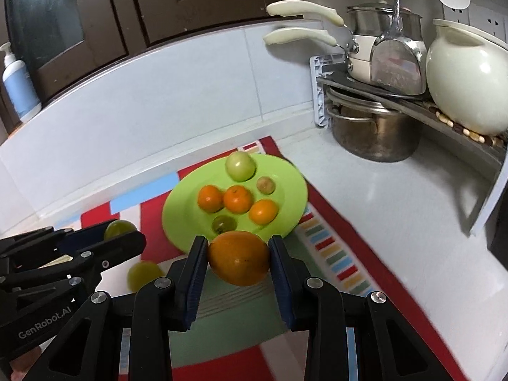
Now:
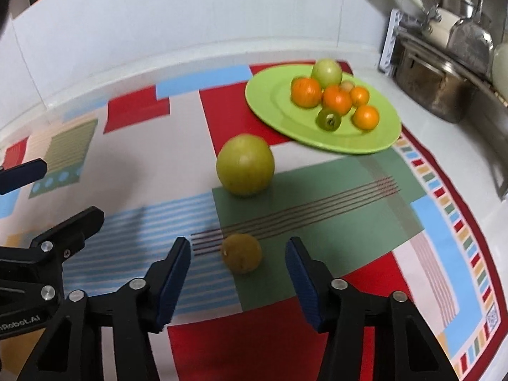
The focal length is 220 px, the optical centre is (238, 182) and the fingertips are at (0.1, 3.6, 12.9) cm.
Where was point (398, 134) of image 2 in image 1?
[300, 216]
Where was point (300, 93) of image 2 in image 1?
[201, 203]
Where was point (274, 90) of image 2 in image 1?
[191, 196]
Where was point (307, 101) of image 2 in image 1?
[208, 208]
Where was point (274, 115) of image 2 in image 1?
[179, 228]
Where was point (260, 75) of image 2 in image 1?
[183, 181]
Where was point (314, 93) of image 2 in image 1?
[212, 200]
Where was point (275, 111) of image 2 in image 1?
[182, 223]
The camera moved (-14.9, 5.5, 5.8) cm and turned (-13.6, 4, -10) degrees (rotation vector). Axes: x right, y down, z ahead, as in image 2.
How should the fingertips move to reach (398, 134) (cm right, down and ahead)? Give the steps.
Match in image 1: (300, 216)
Lens distortion: too large to triangulate
Depth by eye ≈ 21.3 cm
Right of the camera ≈ 19.7 cm
Down from the camera ≈ -5.9 cm
Offset = (right, down, depth) - fingertips = (19.7, -5.9, 21.3) - (0.1, 3.6, 12.9) = (19.6, -9.5, 8.4) cm
Between the fingers? no
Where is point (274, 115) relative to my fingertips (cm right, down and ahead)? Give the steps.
Match in image 1: (179, 228)
Lens distortion: small
Without the rotation = (179, 228) rotated by (13.6, -4, 10) degrees = (161, 163)
Parallax in x = 161 - 274 = -113 px
Pixels from centre = 161 - 238 = -77 px
Depth = (focal length * move right - pixels from centre * move ahead) / parallax = (220 * (-14.9) - (-77) * 5.8) / (-113) = (-3278 - (-446.6)) / (-113) = -2831.4 / (-113) = 25.1 cm
Right of the camera ≈ 4.3 cm
Down from the camera ≈ -7.9 cm
Offset = (right, down, depth) - fingertips = (4.3, -7.9, 25.1) - (0.1, 3.6, 12.9) = (4.2, -11.5, 12.2) cm
Between the fingers? no
